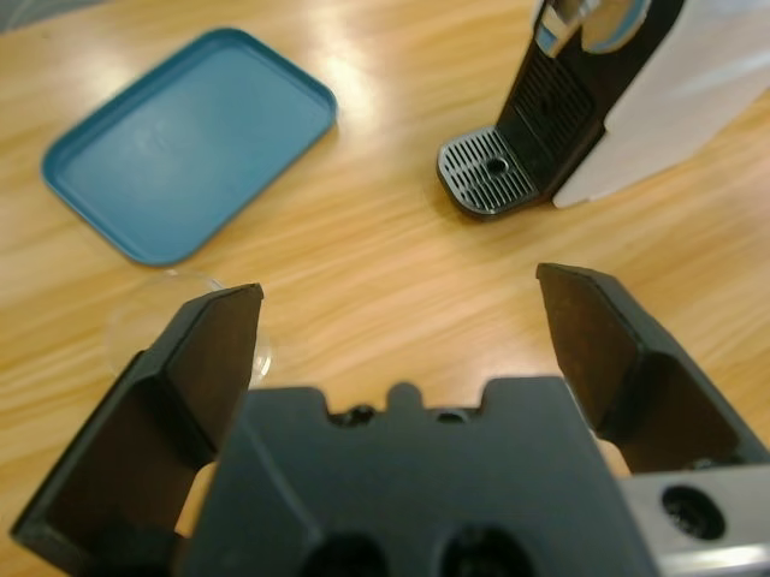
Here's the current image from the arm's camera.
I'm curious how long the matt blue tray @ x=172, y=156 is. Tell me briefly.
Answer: About 23.9 centimeters, I think.
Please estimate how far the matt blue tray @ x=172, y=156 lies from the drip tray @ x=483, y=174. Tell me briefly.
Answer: Roughly 28.2 centimeters.
